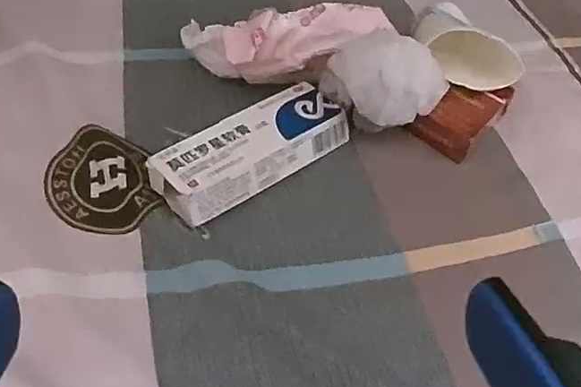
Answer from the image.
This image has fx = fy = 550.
Q: Determine whether the red box at (460, 119) is down or up from the paper cup in the image.
A: down
Q: Horizontally in the photo, is the path from the white tissue ball to the crumpled pink wrapper to the right or to the left?
A: left
Q: Which way does the red box at (460, 119) have to go in the picture to reach the crumpled pink wrapper? Up or down?
A: up
Q: Determine if the crumpled pink wrapper sits right or left of the red box at (460, 119) in the picture.
A: left
Q: Camera stays still; the paper cup moves. Right or left to be horizontally centred?
A: left
Q: Is the white tissue ball narrow enough for a parallel gripper with a 30 mm stroke? (Y/N)
A: N.
